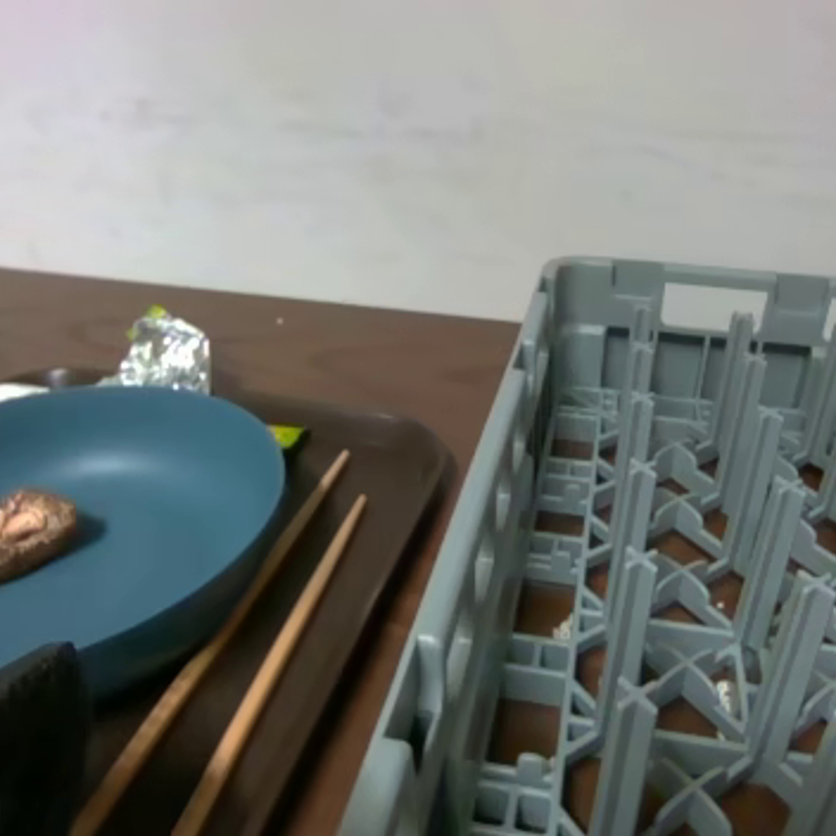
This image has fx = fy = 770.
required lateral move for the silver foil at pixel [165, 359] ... left
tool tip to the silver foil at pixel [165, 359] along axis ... 375 millimeters
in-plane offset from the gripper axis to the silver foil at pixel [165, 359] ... left: 201 millimeters, down: 90 millimeters
